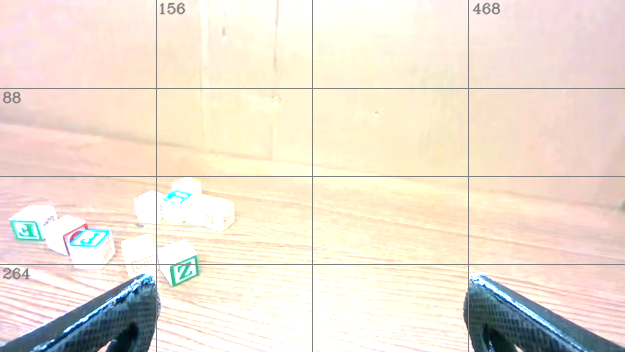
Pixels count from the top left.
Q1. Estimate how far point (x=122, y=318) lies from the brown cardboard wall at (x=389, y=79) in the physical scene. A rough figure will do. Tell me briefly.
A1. Close to 547 mm.

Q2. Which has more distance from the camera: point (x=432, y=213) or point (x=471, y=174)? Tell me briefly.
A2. Farther: point (x=471, y=174)

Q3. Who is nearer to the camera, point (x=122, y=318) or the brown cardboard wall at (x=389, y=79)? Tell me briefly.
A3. Point (x=122, y=318) sits closer.

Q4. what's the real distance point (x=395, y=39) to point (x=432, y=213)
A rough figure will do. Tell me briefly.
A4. It's about 293 mm.

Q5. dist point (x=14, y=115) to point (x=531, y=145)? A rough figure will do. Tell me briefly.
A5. They're about 1097 mm apart.

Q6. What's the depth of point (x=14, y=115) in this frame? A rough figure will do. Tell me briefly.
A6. About 733 mm.

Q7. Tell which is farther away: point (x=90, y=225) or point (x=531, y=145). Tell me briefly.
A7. The more distant is point (x=531, y=145).

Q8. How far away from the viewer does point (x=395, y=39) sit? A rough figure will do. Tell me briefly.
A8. It's roughly 525 mm from the lens.

